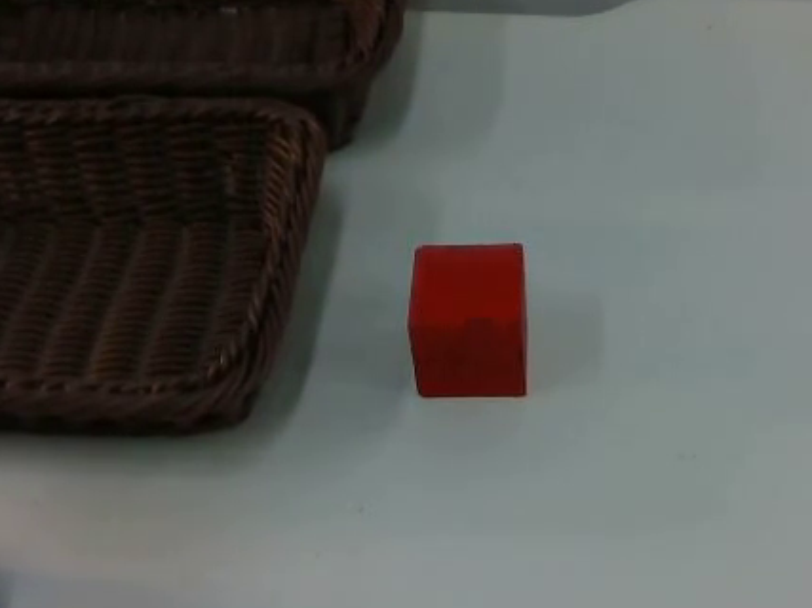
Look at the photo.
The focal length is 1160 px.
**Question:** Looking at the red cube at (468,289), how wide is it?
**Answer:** about 4.9 centimetres

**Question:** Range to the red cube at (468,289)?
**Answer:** about 49.3 centimetres

